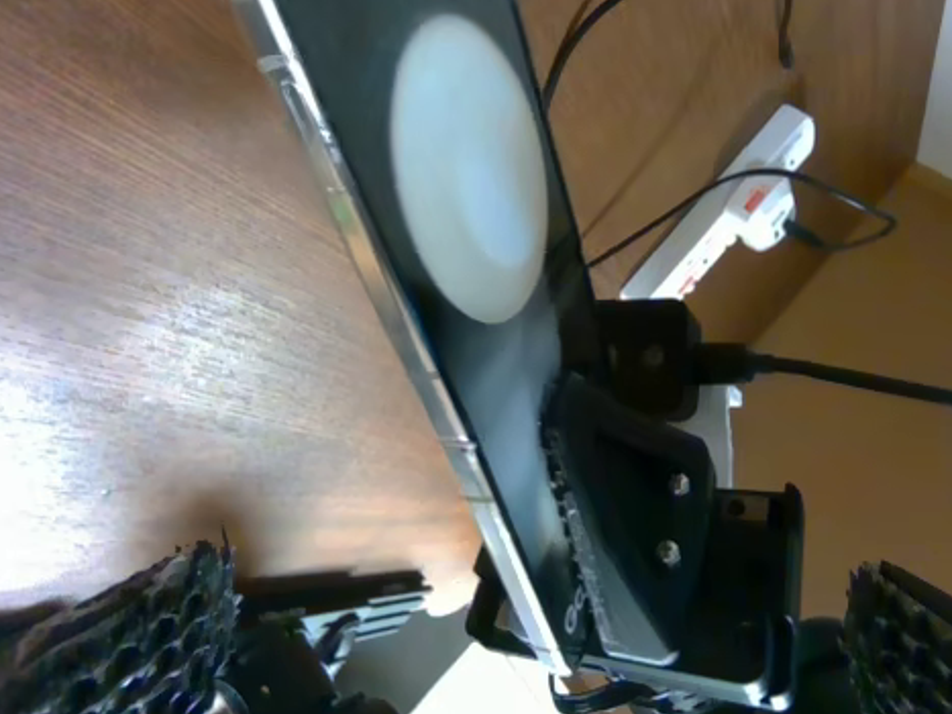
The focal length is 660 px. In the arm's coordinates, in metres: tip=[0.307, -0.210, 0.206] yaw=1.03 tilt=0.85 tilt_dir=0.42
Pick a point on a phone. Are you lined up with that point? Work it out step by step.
Phone: pixel (461, 215)
Spot straight below the gripper: (51, 38)
Gap right in the picture ≈ 0.030 m
Gap up in the picture ≈ 0.018 m (measured parallel to the ground, though from here the point appears below the landing spot)
Picture right, in the arm's axes = (cos(yaw), sin(yaw)) = (cos(1.03), sin(1.03)) = (0.515, 0.857)
Picture up, in the arm's axes = (-sin(yaw), cos(yaw)) = (-0.857, 0.515)
Move = gap right * picture right + gap up * picture up = 0.030 * (0.515, 0.857) + 0.018 * (-0.857, 0.515) = (0.000, 0.035) m
New position = tip + move = (0.307, -0.210) + (0.000, 0.035) = (0.307, -0.175) m
Length of the move = sqrt(0.000^2 + 0.035^2) = 0.035 m
Lined up (within 0.02 m)? 0.035 >= 0.02, so no
